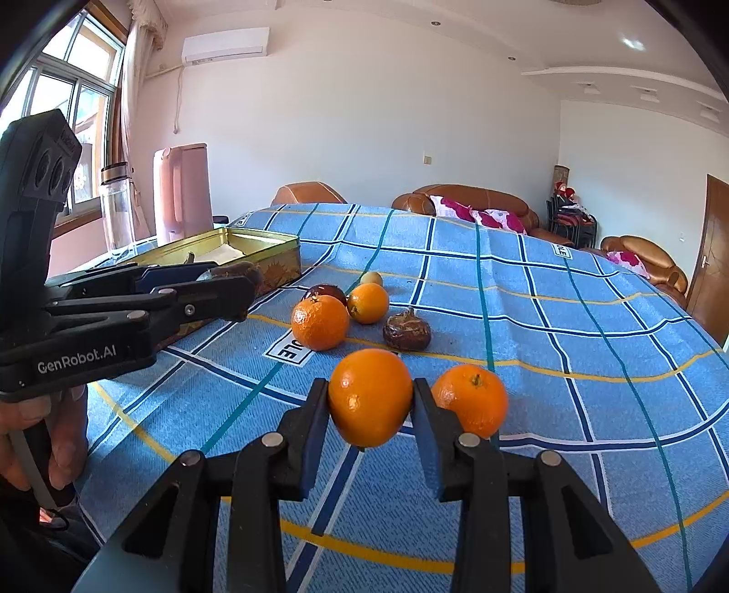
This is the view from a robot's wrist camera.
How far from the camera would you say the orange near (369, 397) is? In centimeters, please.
10 cm.
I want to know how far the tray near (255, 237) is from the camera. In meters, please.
0.40 m.
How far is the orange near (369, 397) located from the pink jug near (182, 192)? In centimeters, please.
54 cm.
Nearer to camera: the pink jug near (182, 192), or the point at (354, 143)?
The pink jug near (182, 192).
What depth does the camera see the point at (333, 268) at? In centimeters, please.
39 cm.
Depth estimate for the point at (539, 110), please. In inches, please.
107 in.
